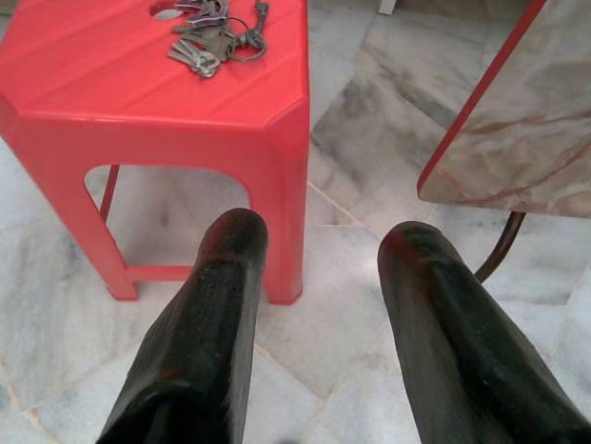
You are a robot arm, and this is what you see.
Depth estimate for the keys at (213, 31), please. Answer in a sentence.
The picture puts the keys at (213, 31) at a depth of 342 mm.
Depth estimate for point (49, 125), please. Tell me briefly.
The picture puts point (49, 125) at a depth of 303 mm.
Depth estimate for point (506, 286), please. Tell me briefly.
The picture puts point (506, 286) at a depth of 768 mm.
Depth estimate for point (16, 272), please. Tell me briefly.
The picture puts point (16, 272) at a depth of 696 mm.
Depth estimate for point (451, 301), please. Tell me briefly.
The picture puts point (451, 301) at a depth of 67 mm.
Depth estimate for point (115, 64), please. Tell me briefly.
The picture puts point (115, 64) at a depth of 326 mm.
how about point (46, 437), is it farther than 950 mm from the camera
Nope
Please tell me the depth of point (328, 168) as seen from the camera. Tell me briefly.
Point (328, 168) sits 856 mm from the camera.
